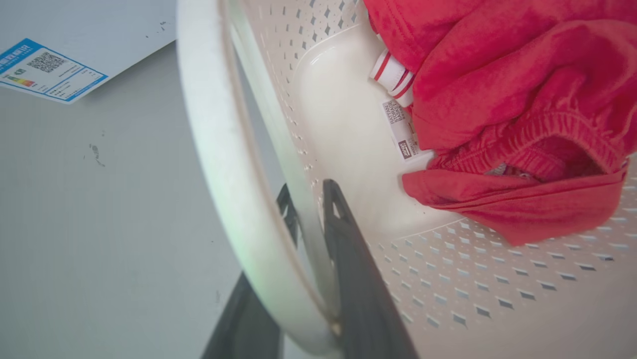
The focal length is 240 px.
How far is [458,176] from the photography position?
0.195 meters

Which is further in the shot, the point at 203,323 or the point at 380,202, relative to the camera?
the point at 203,323

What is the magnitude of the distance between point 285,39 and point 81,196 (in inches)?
16.75

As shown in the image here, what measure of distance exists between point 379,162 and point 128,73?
422 mm

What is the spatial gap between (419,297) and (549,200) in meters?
0.111

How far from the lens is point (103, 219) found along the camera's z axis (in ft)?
1.254

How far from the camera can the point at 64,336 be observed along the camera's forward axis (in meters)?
0.375

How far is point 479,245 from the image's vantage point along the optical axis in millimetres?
190

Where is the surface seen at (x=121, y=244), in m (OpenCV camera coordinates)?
(-0.314, 0.117, 0.382)

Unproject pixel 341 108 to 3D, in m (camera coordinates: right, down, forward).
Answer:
(0.024, -0.065, 0.251)

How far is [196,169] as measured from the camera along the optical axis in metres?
0.386

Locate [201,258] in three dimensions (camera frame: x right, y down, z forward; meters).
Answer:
(-0.182, 0.136, 0.382)

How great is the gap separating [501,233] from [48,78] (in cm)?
54.1

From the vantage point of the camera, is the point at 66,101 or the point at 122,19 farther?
the point at 66,101

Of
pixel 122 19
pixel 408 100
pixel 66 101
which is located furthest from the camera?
pixel 66 101

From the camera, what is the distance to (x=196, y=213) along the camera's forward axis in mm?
384

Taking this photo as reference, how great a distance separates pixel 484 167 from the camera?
0.187m

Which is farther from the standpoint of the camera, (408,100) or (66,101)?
(66,101)

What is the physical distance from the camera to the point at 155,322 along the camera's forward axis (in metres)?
0.378

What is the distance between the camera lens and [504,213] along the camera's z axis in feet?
0.593

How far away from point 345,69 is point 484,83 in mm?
127

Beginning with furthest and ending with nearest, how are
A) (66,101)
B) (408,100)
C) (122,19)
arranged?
(66,101)
(122,19)
(408,100)

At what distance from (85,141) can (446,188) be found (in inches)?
20.45
